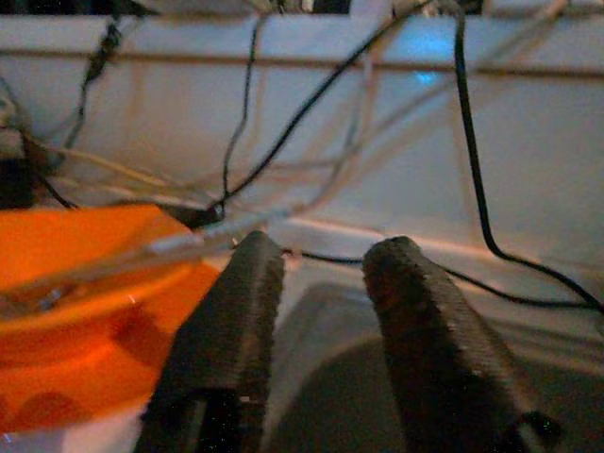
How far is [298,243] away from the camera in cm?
40.6

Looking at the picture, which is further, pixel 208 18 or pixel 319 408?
pixel 208 18

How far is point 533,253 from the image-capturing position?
343mm

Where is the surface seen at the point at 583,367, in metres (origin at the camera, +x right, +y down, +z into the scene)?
(0.209, 0.106, 0.272)

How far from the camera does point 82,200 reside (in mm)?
479

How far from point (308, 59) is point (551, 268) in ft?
0.92

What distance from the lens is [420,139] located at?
1.110 ft

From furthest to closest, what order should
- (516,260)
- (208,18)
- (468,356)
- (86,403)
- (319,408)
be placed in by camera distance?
1. (208,18)
2. (516,260)
3. (319,408)
4. (86,403)
5. (468,356)

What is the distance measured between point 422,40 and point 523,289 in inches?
9.28

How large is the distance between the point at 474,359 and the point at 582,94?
33.0cm

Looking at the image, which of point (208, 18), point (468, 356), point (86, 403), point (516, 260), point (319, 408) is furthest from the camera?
point (208, 18)

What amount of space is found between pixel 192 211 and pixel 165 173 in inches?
2.71

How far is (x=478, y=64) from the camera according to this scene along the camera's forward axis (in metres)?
0.29

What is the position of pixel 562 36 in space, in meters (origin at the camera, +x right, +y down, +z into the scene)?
(0.200, -0.141, 0.281)

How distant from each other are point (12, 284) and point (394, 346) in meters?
0.29

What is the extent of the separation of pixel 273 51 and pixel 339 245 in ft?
0.67

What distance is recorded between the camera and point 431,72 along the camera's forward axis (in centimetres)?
31.5

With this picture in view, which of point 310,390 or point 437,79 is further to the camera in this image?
point 437,79

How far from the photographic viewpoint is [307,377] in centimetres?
23.8

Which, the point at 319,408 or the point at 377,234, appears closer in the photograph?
the point at 319,408

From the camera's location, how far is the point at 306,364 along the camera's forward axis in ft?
0.81

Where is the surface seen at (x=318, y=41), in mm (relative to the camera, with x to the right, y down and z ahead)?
(18, -164, 337)

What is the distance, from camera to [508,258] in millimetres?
288
